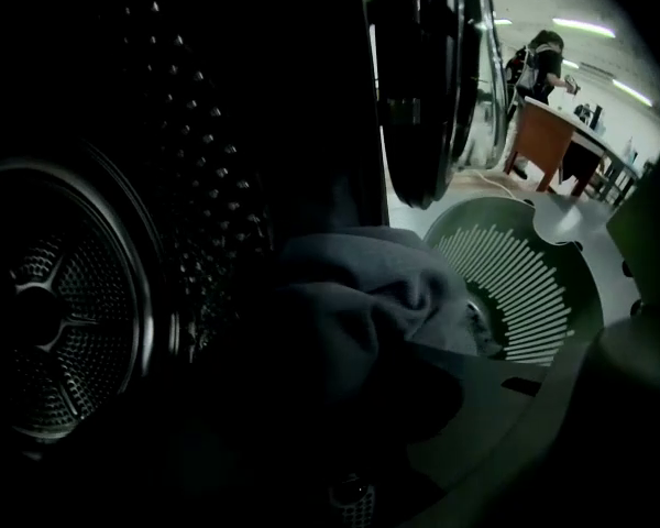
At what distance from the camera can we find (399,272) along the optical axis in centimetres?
9.6

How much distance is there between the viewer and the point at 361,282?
94 millimetres

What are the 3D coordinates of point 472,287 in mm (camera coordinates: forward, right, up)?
(369, 384, -68)

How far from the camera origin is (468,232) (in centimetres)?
25.4

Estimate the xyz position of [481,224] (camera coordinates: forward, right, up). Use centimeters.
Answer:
(23.7, 27.7, 6.9)

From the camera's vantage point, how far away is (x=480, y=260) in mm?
304

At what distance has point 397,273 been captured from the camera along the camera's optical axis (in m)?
0.096

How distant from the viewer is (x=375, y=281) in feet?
0.311

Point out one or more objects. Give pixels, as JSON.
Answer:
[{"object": "grey garment", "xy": [358, 318]}]

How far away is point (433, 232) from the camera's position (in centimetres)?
19.9

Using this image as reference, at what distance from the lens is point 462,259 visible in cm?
31.7

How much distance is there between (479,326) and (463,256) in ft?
0.695

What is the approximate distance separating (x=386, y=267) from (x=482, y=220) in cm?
28.4
